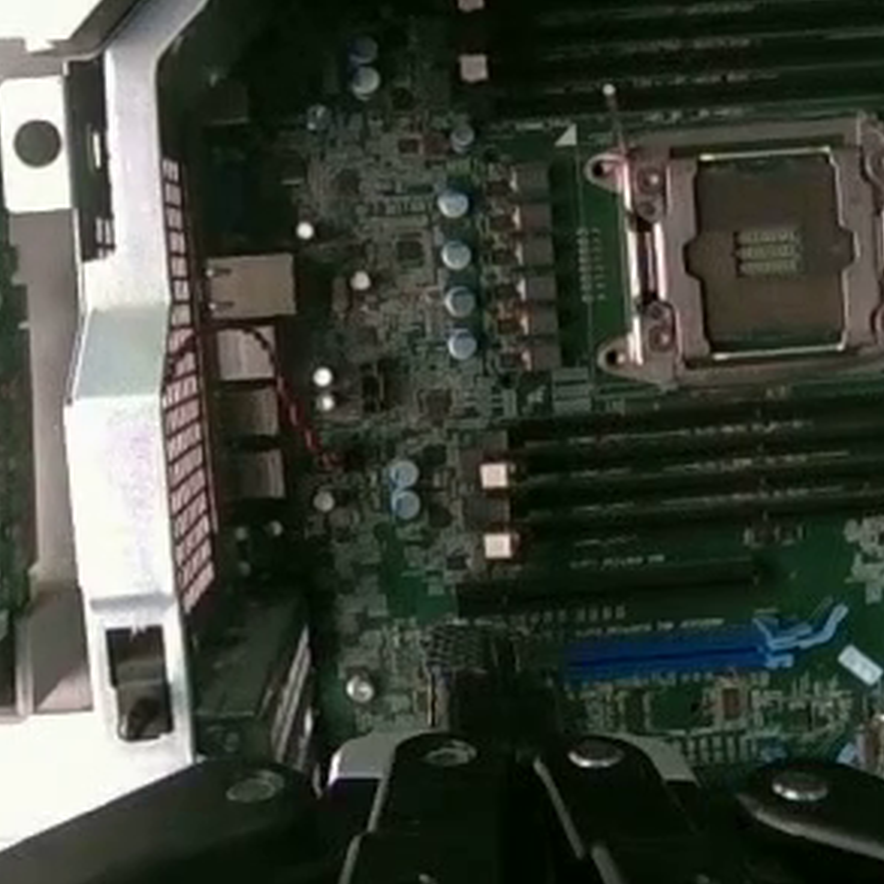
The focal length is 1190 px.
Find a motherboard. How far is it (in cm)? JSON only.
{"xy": [728, 327], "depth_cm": 35.2}
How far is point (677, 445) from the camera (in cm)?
35.3
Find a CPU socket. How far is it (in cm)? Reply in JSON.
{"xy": [767, 242], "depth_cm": 35.2}
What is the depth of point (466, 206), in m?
0.35
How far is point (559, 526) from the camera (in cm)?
35.3
